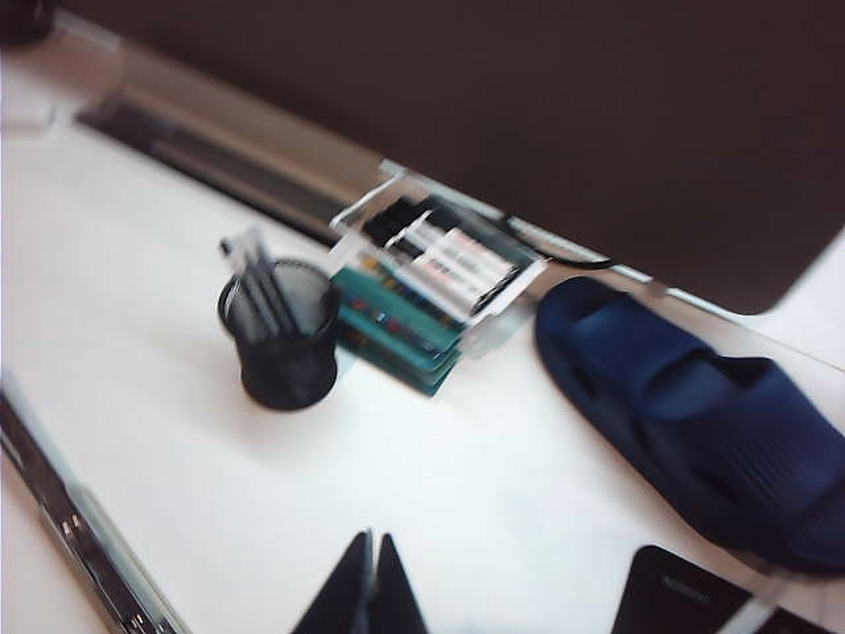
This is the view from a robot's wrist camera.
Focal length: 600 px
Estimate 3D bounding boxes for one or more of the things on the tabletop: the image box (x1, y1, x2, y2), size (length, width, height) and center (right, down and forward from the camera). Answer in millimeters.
- black mesh pen holder: [218, 259, 339, 411], [86, 81, 96], [-112, 21, 499] mm

